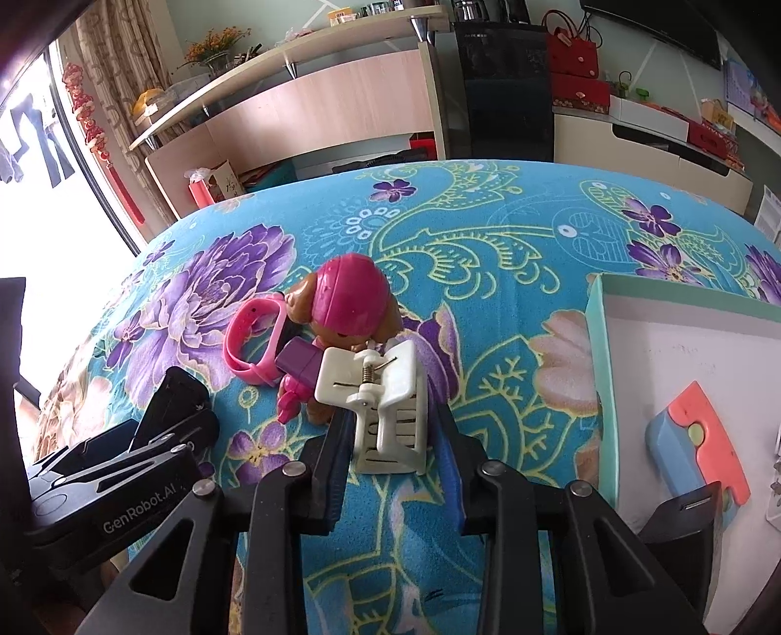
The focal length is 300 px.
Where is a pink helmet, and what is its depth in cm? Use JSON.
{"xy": [351, 296], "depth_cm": 10.7}
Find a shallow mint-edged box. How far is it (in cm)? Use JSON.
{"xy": [630, 285], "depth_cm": 11.5}
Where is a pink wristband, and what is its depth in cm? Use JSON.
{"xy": [253, 309], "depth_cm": 18.5}
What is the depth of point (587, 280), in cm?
15.5
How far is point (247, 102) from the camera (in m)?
0.99
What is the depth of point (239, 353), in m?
0.17
